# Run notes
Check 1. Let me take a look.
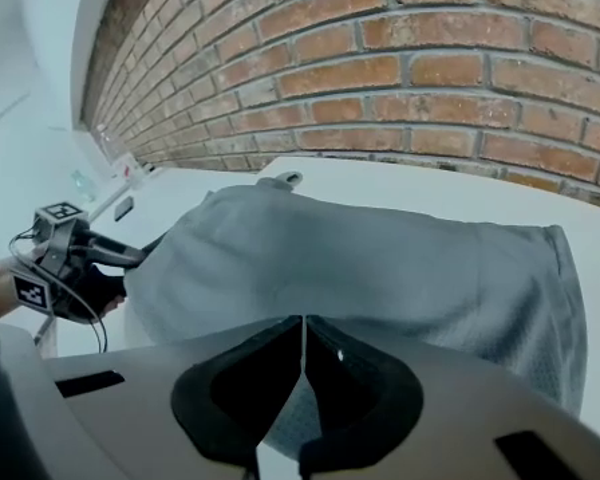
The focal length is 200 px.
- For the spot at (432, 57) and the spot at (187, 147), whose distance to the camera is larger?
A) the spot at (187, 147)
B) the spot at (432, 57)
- A)
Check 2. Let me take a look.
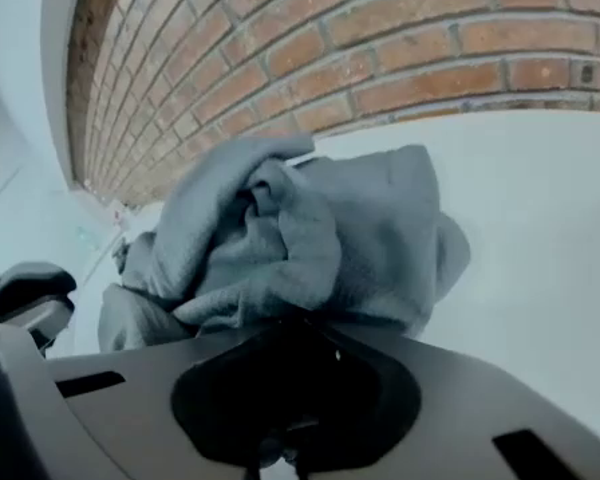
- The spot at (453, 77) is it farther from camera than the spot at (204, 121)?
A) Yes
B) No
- B)
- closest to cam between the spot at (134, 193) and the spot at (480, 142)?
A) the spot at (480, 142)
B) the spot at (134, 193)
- A)
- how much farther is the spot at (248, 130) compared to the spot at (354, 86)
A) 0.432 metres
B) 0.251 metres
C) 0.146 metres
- C)
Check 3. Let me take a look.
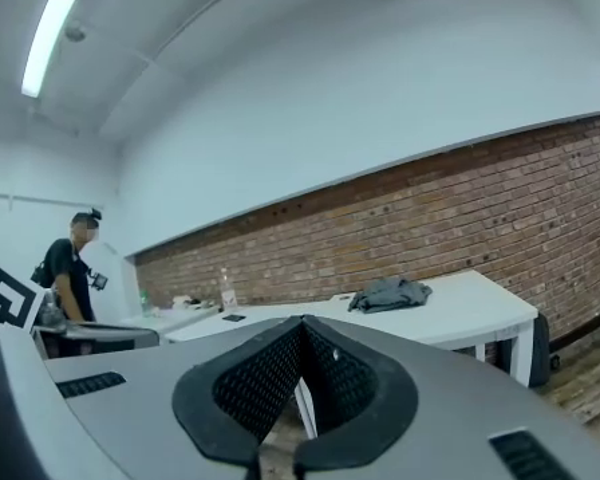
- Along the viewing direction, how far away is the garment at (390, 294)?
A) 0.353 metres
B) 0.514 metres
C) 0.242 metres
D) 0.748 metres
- D)
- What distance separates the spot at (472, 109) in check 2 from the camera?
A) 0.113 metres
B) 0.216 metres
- B)
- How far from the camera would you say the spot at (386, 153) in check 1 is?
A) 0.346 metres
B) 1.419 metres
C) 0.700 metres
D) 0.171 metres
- A)
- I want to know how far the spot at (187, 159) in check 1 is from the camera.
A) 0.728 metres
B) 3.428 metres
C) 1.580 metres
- A)
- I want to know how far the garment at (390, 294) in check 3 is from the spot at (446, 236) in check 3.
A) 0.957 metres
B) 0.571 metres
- B)
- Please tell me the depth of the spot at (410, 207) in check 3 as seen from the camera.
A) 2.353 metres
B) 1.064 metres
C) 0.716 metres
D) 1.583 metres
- B)
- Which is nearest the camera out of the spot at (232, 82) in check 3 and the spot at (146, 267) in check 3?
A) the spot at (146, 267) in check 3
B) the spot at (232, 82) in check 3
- B)
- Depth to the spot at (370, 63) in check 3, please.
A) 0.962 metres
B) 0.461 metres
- A)
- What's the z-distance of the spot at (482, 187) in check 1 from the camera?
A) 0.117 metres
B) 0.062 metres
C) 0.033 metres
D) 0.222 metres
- D)
